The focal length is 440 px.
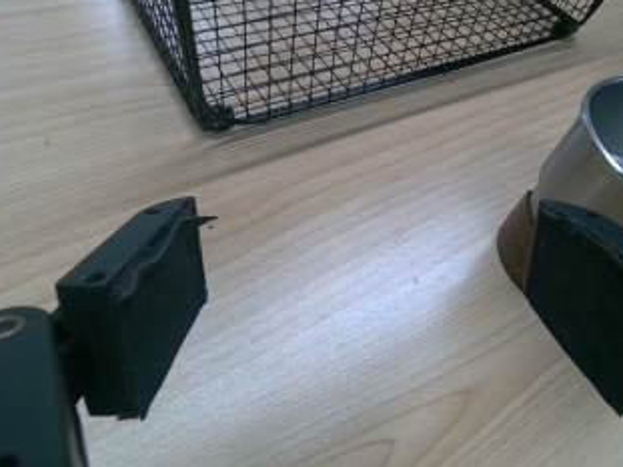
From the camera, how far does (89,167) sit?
0.23 metres

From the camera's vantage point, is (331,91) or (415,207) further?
(331,91)

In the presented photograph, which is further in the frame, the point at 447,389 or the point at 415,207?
the point at 415,207

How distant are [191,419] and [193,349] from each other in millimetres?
27

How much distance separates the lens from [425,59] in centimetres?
30.6

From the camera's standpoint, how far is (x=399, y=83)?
0.28 metres

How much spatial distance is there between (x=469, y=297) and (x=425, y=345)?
0.04 meters

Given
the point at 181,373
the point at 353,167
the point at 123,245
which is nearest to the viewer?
the point at 123,245

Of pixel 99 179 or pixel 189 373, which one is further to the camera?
pixel 99 179

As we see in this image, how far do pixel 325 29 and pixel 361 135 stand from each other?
0.08m

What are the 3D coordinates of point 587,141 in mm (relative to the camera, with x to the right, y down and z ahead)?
(100, -33, 150)

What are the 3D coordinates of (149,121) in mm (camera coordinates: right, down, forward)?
(-91, -63, 250)

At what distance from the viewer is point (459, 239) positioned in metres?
0.22

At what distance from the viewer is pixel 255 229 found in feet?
0.71

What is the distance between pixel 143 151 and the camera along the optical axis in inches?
9.34

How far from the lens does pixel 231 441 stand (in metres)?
0.16

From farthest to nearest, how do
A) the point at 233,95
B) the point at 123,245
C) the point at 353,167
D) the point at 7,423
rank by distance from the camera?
the point at 233,95 > the point at 353,167 > the point at 123,245 > the point at 7,423

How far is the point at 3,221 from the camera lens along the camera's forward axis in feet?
0.68

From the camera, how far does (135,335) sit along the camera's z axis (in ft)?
0.25

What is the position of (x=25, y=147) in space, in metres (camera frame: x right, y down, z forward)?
(-0.148, -0.045, 0.233)

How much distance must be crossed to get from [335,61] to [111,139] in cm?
15.1

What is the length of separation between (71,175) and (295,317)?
0.14m

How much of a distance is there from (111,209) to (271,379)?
11.4cm
